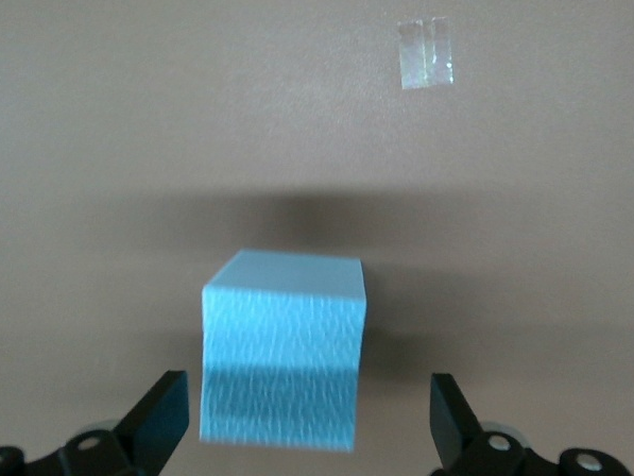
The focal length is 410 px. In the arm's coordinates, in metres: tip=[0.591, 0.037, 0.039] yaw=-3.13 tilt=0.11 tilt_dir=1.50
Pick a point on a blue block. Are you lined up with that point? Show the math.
Blue block: pixel (283, 361)
Where the gripper would land: (310, 381)
Error right in the image ≈ -0.008 m
Error up in the image ≈ 0.018 m
Image right, in the arm's axes = (cos(yaw), sin(yaw)) = (cos(-3.13), sin(-3.13)) = (-1.000, -0.012)
Image up, in the arm's axes = (-sin(yaw), cos(yaw)) = (0.012, -1.000)
Move = error right * image right + error up * image up = -0.008 * (-1.000, -0.012) + 0.018 * (0.012, -1.000) = (0.008, -0.018) m
Goal = tip + move = (0.591, 0.037) + (0.008, -0.018) = (0.599, 0.019) m
Distance to move = sqrt(0.008^2 + (-0.018)^2) = 0.01970 m
Lined up (within 0.02 m)? 0.01970 < 0.02, so yes
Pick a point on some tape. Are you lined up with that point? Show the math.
Tape: pixel (425, 54)
Where the gripper would land: (310, 381)
Error right in the image ≈ 0.054 m
Error up in the image ≈ 0.132 m
Image right, in the arm's axes = (cos(yaw), sin(yaw)) = (cos(-3.13), sin(-3.13)) = (-1.000, -0.012)
Image up, in the arm's axes = (-sin(yaw), cos(yaw)) = (0.012, -1.000)
Move = error right * image right + error up * image up = 0.054 * (-1.000, -0.012) + 0.132 * (0.012, -1.000) = (-0.052, -0.133) m
Goal = tip + move = (0.591, 0.037) + (-0.052, -0.133) = (0.539, -0.096) m
Distance to move = sqrt((-0.052)^2 + (-0.133)^2) = 0.143 m
Lined up (within 0.02 m)? 0.143 >= 0.02, so no
